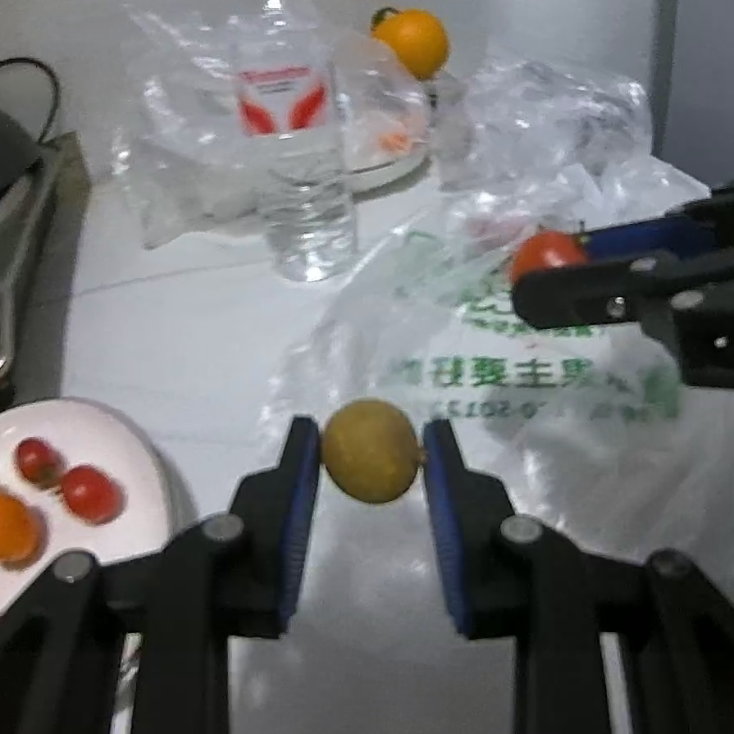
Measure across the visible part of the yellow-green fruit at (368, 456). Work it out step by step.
True span ≈ 2.4 cm
Opposite edges: (355, 498), (386, 403)
Span in pixels = √((386 - 355)² + (498 - 403)²) = 100 px
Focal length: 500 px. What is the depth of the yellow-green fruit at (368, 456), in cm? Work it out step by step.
Distance from the camera = focal length · true span / span in pixels = 500 · 2.4 / 100 = 12.0 cm
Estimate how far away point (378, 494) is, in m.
0.110
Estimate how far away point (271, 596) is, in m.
0.068
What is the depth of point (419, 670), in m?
0.151
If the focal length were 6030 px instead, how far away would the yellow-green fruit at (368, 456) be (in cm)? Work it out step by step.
Distance from the camera = focal length · true span / span in pixels = 6030 · 2.4 / 100 = 144.7 cm
